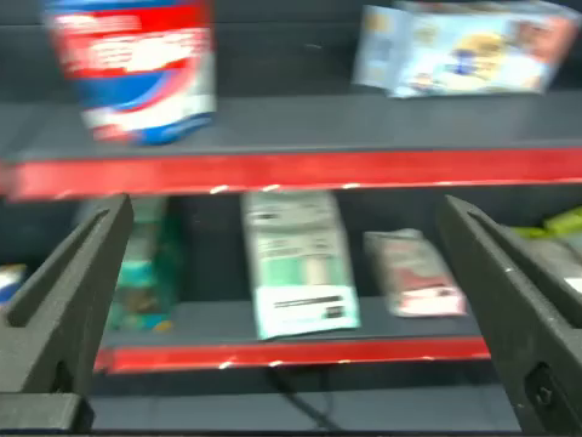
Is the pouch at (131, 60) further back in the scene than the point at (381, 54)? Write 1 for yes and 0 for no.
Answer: 0
